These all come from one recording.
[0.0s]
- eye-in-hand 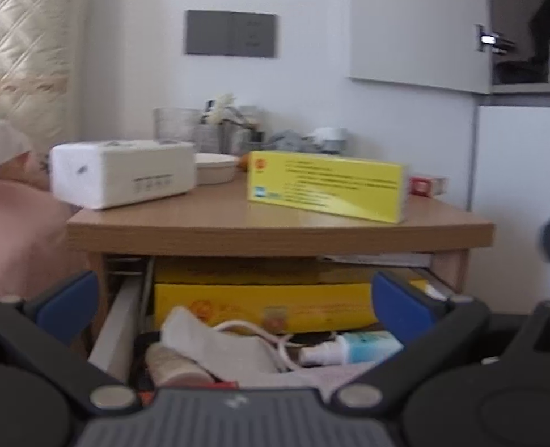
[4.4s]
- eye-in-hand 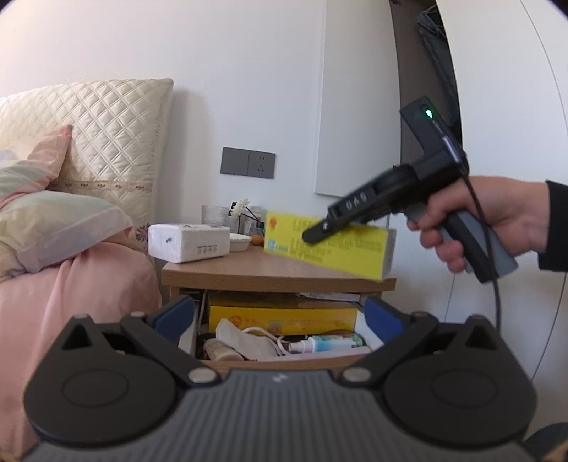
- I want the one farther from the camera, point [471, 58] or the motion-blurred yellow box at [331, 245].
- Point [471, 58]
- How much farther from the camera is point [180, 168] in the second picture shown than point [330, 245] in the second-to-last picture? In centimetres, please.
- 40.7 cm
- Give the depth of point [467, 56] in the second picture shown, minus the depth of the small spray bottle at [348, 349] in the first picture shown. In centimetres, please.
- 14.4 cm
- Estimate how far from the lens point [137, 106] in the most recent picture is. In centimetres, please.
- 59.3 cm
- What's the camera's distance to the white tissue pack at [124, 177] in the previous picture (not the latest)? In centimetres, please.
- 37.2 cm
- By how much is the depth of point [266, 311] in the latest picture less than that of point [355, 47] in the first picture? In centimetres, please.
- 34.3 cm
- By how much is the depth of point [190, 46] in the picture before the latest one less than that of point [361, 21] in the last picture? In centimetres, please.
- 11.2 cm
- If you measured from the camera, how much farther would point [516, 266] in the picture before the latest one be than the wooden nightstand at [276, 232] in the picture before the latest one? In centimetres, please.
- 40.3 cm
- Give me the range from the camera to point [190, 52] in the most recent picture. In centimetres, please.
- 71.5 cm
